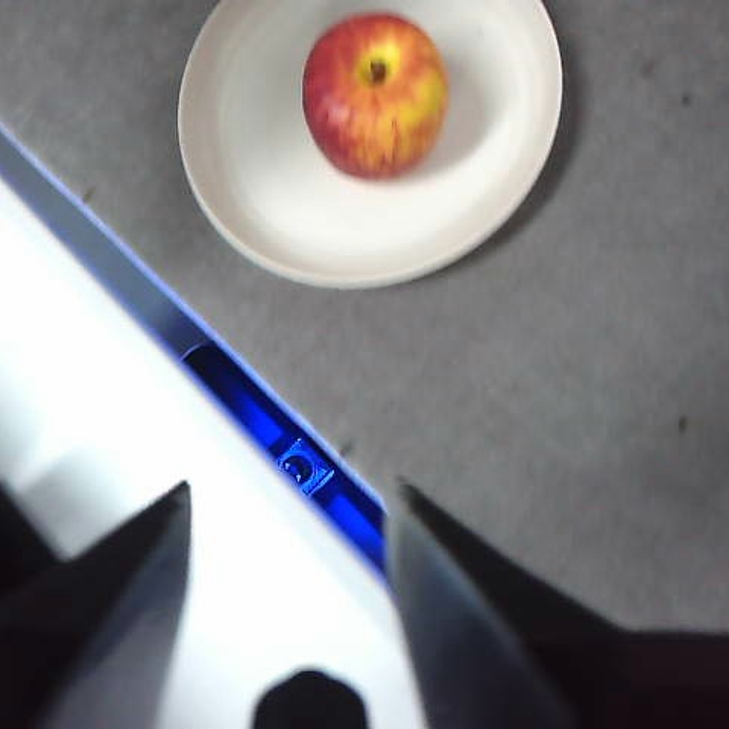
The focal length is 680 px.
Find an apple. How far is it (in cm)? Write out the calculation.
Position in the image: (375, 84)
Endpoints: (302, 95), (447, 95)
Span in pixels = 447 − 302 = 145 px
Physical span ≈ 6.7 cm
Distance from the camera = focal length × physical span / span in pixels = 680 × 6.7 / 145 = 31.4 cm
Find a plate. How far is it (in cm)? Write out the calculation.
Position in the image: (318, 227)
Endpoints: (179, 144), (552, 144)
Span in pixels = 552 − 179 = 373 px
Physical span ≈ 19.3 cm
Distance from the camera = focal length × physical span / span in pixels = 680 × 19.3 / 373 = 35.2 cm
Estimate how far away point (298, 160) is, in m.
0.38
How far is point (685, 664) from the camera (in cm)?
5.6
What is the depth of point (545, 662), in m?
0.07
